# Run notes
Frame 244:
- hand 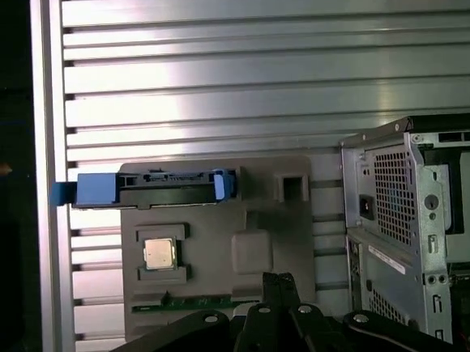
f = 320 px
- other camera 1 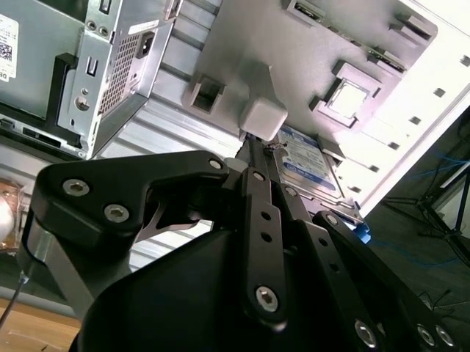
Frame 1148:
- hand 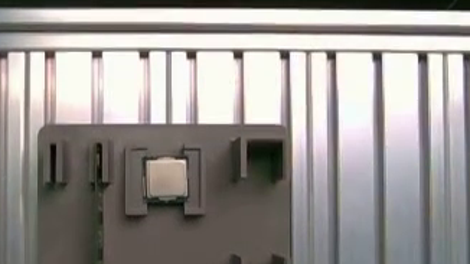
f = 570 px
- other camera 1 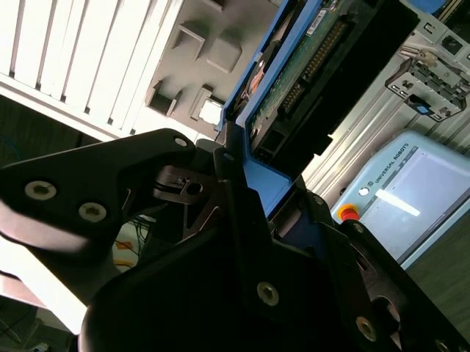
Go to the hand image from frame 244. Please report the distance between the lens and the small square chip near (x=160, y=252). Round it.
35 cm.

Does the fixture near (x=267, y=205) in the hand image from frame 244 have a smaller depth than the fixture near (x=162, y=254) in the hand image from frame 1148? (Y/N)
Y.

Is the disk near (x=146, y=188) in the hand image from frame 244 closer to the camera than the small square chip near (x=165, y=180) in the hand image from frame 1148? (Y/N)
Y.

